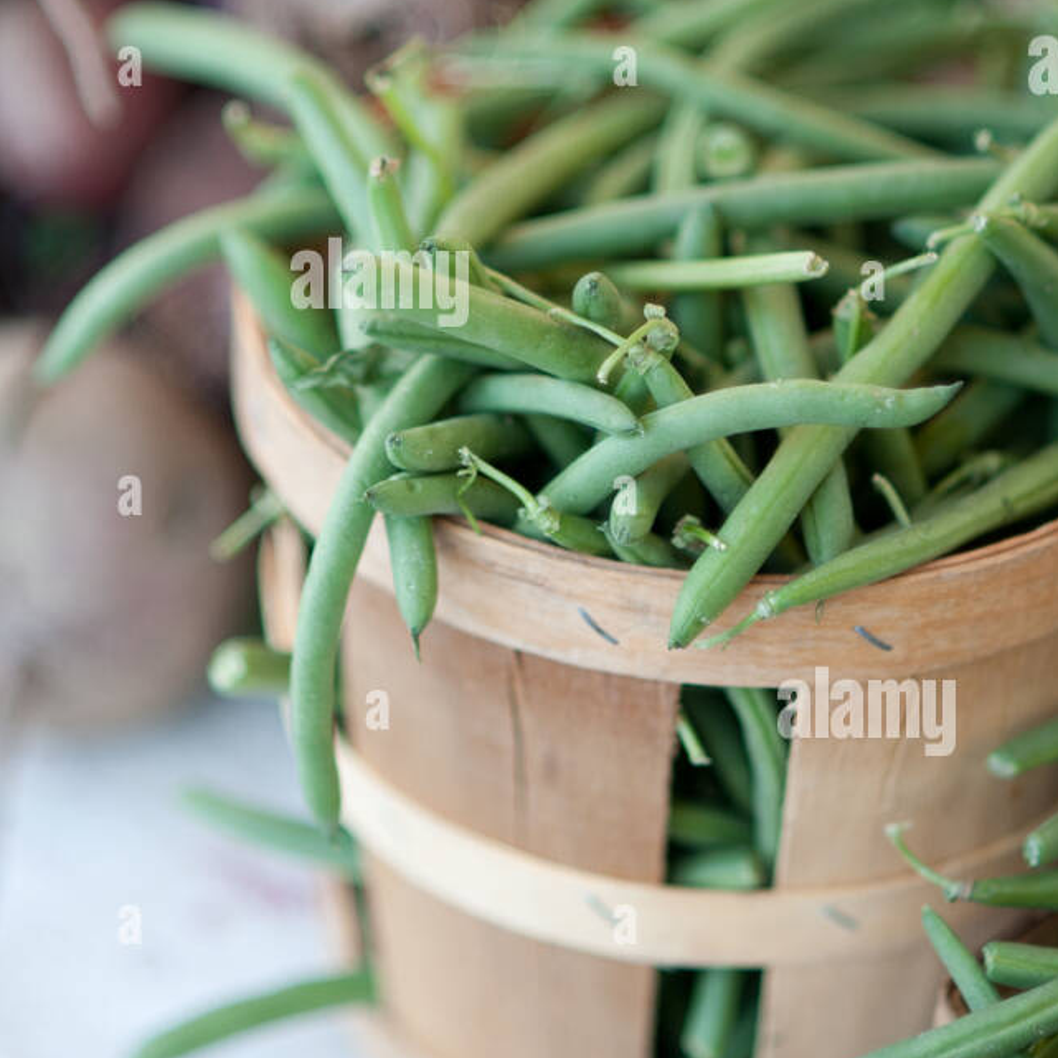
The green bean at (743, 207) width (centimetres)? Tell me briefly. Something like 0.9 centimetres.
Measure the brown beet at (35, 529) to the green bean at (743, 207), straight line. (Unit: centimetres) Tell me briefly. About 20.3 centimetres apart.
